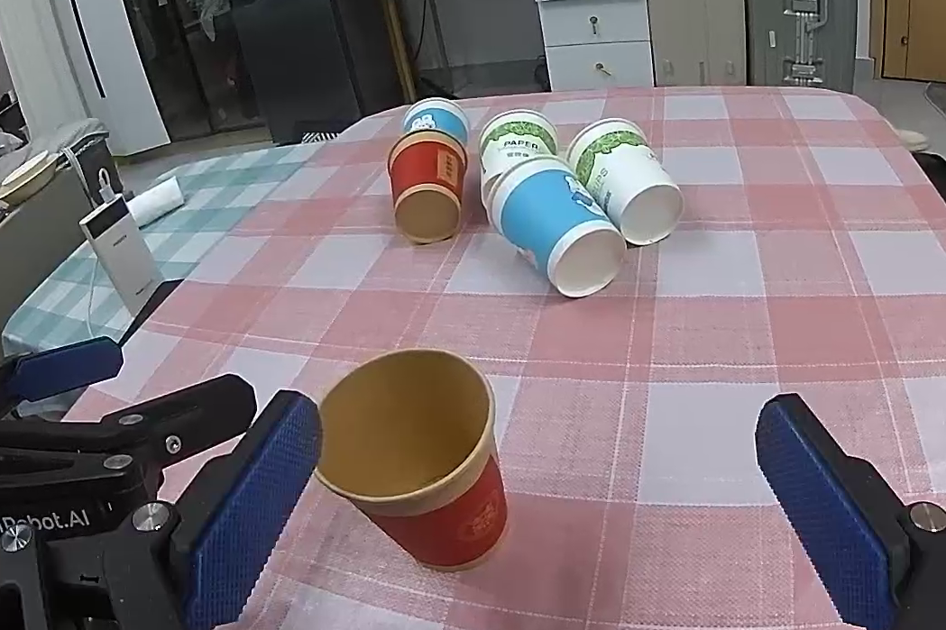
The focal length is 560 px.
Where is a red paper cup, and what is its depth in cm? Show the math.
Position in the image: (425, 162)
Opposite edges: (391, 187), (462, 187)
Size in the image = 462 - 391 = 71 px
Physical size ≈ 5.8 cm
Distance = focal length · physical size / size in the image = 560 · 5.8 / 71 = 45.7 cm
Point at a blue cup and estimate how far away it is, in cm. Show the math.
Position in the image: (430, 114)
Opposite edges: (407, 111), (468, 126)
Size in the image = √((468 - 407)² + (126 - 111)²) = 63 px
Physical size ≈ 6.5 cm
Distance = focal length · physical size / size in the image = 560 · 6.5 / 63 = 57.8 cm
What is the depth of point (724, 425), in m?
0.263
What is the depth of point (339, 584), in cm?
21.5
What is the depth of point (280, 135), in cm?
213.0
